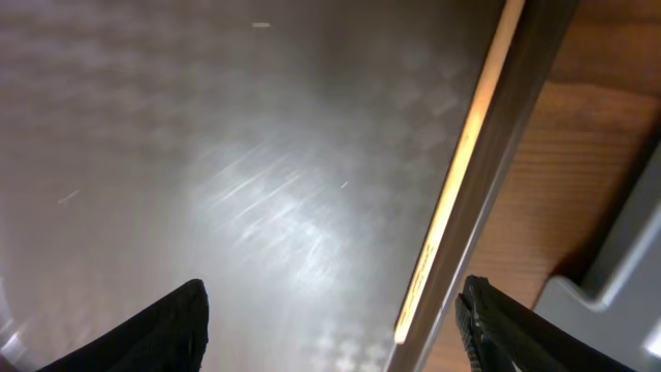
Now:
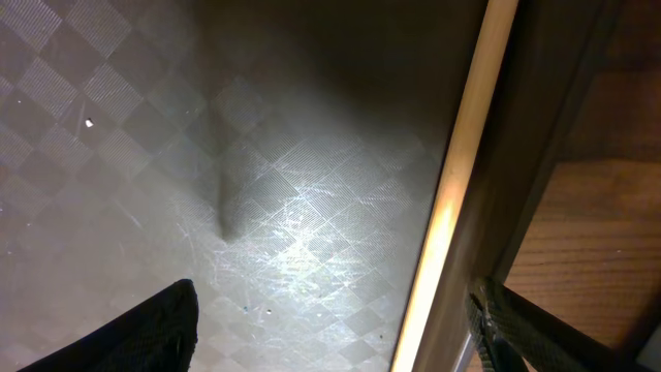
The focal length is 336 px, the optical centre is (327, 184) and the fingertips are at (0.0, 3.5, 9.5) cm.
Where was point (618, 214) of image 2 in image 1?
[590, 126]
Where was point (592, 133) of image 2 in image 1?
[573, 64]
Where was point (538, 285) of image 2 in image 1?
[536, 181]
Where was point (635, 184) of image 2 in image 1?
[600, 104]
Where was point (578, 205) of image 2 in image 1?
[563, 116]
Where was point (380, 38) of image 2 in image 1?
out of view
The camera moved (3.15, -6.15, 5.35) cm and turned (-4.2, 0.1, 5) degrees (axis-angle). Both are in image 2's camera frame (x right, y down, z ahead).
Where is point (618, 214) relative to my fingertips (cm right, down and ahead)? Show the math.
Same point in image 1: (590, 126)
Lens distortion: small
With the camera's turn undone = (590, 126) rotated by (4.2, -0.1, -5) degrees = (587, 77)
Disparity in y = 77 − 214 = -137 px
Pixels from centre = 77 − 184 = -107 px
Depth = (focal length × move down − pixels from centre × move ahead) ÷ disparity = (336 × (-6.15) − (-107) × 5.35) ÷ (-137) = (-2066.4 − (-572.45)) ÷ (-137) = -1493.95 ÷ (-137) = 10.9 cm
Right of the camera ≈ 9.6 cm
Down from the camera ≈ 1.0 cm
From the fingertips = (right, down, depth) − fingertips = (9.6, 1.0, 10.9) − (0.0, 3.5, 9.5) = (9.6, -2.5, 1.4) cm
If I closed now, would that point be between the fingertips? no
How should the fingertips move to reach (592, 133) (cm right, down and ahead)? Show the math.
Same point in image 1: (573, 64)
Lens distortion: small
With the camera's turn undone = (573, 64) rotated by (4.2, -0.1, -5) degrees = (567, 14)
Disparity in y = 14 − 133 = -119 px
Pixels from centre = 14 − 184 = -170 px
Depth = (focal length × move down − pixels from centre × move ahead) ÷ disparity = (336 × (-6.15) − (-170) × 5.35) ÷ (-119) = (-2066.4 − (-909.5)) ÷ (-119) = -1156.9 ÷ (-119) = 9.7 cm
Right of the camera = (x − centre x) × depth ÷ focal length = (592 − 327) × 9.7 ÷ 336 = 7.7 cm
Down from the camera = (y − centre y) × depth ÷ focal length = (133 − 184) × 9.7 ÷ 336 = -1.5 cm
From the fingertips = (right, down, depth) − fingertips = (7.7, -1.5, 9.7) − (0.0, 3.5, 9.5) = (7.7, -5.0, 0.2) cm
If I closed now, would that point be between the fingertips? no
